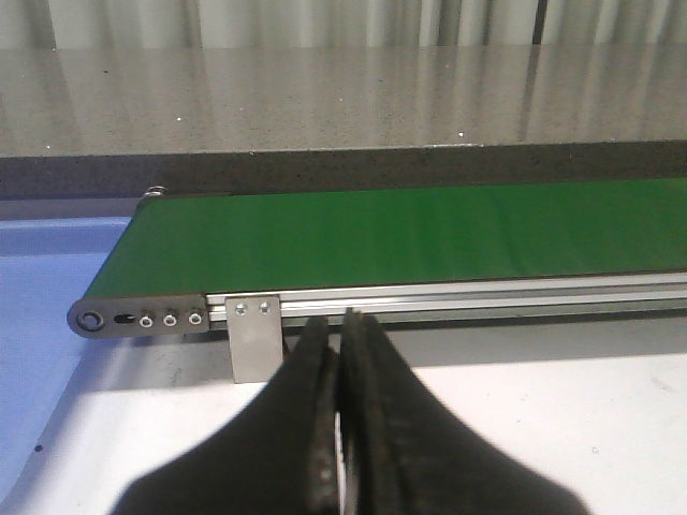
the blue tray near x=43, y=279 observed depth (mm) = 466
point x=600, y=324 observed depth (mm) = 406
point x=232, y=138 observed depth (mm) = 522
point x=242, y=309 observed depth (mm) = 327
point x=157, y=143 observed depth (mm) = 513
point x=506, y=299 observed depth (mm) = 343
